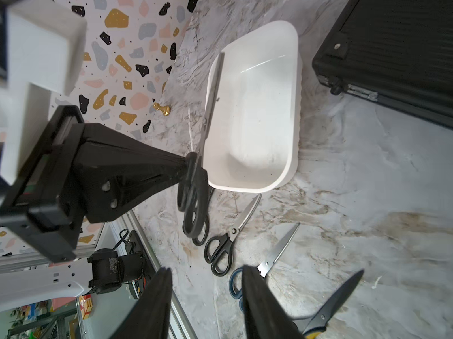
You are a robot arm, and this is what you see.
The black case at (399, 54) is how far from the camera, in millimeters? 192
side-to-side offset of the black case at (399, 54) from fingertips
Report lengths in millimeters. 192 right
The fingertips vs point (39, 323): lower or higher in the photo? higher
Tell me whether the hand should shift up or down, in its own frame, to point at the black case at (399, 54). up
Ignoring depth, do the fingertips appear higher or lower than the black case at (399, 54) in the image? lower
